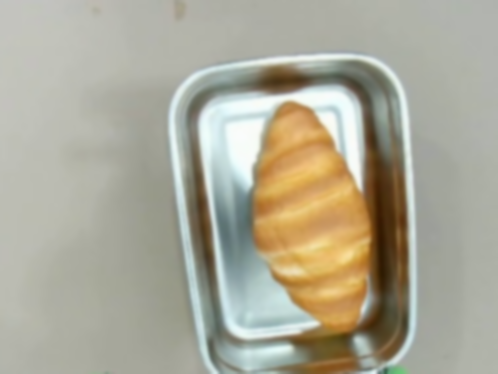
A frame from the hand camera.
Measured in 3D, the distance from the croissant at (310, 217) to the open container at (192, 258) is 7 cm.
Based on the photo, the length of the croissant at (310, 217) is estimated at 13 cm.
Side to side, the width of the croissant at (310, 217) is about 7 cm.
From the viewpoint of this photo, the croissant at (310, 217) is 26 cm away.
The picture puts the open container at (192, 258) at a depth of 26 cm.
